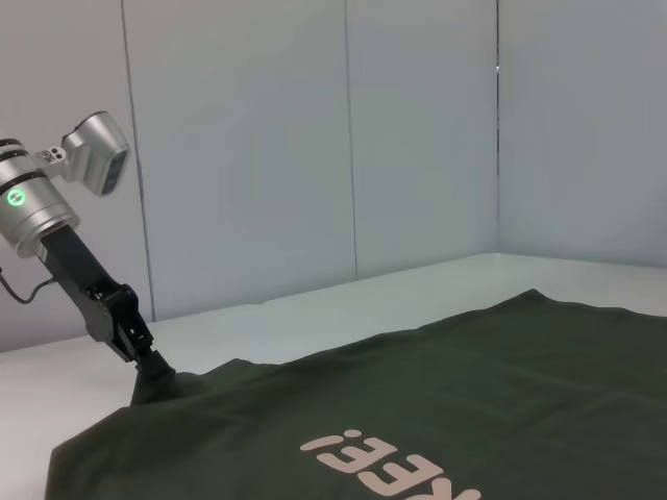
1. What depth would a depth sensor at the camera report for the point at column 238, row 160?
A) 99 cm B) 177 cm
A
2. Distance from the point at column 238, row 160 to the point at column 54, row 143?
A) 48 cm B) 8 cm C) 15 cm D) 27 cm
D
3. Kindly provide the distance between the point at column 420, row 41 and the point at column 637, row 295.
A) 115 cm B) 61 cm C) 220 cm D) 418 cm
B
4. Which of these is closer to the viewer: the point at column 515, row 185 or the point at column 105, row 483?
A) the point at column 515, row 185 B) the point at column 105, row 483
B
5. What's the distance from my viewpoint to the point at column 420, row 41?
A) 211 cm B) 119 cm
B
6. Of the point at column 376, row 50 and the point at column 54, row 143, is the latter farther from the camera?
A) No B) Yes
A
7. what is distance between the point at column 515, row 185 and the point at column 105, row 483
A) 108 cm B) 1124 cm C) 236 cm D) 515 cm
A
